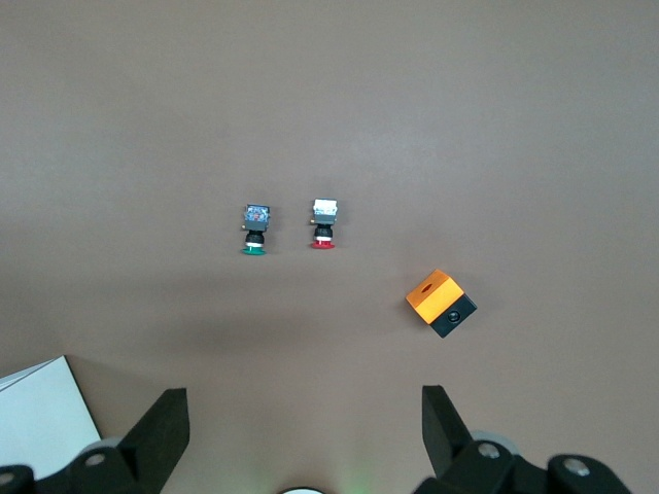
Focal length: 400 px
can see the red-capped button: yes
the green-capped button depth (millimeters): 627
